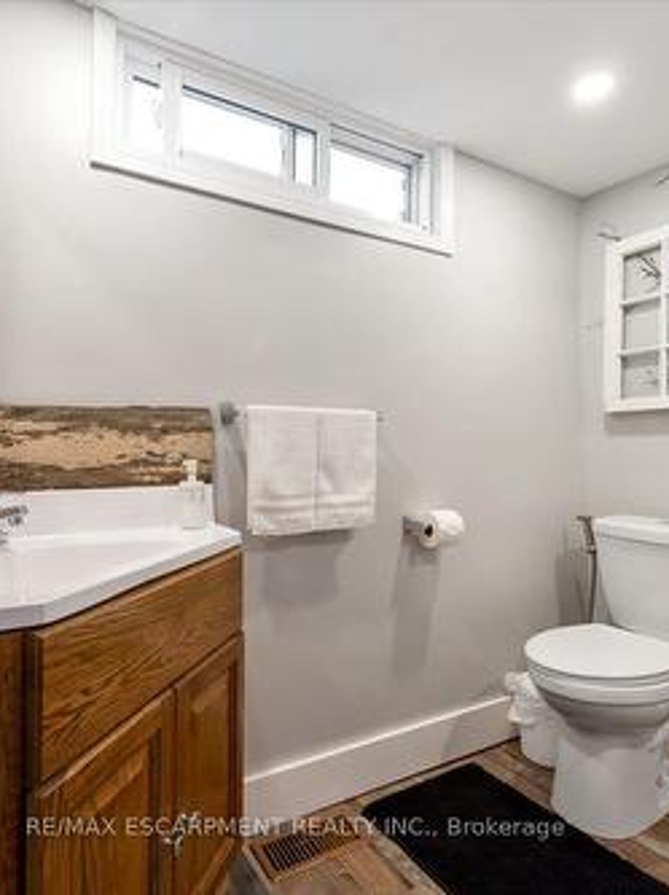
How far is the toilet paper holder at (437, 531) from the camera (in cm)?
195.2
